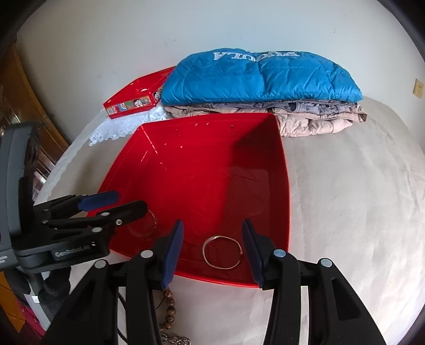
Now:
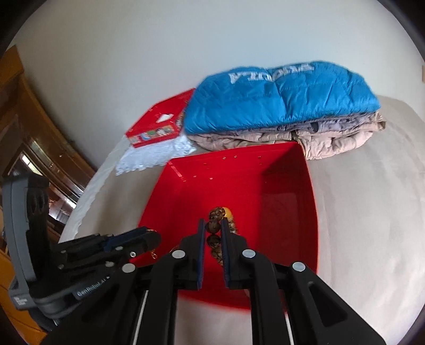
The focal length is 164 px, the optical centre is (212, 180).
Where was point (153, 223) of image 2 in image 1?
[117, 185]
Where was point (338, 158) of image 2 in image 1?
[314, 139]
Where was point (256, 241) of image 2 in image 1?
[223, 210]
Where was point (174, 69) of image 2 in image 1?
[161, 45]
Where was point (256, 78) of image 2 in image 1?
[240, 58]
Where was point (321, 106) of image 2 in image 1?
[300, 87]
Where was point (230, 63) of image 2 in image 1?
[215, 45]
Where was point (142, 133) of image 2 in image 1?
[120, 103]
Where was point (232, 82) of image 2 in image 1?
[215, 59]
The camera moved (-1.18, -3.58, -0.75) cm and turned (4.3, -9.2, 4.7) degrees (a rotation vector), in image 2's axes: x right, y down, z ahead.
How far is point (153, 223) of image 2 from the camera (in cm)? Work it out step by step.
Match in image 1: (117, 185)
Lens distortion: too large to triangulate
Estimated depth ≈ 26.9 cm
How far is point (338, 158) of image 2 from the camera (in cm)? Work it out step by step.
Match in image 1: (314, 139)
Lens distortion: too large to triangulate
Estimated depth ≈ 24.4 cm
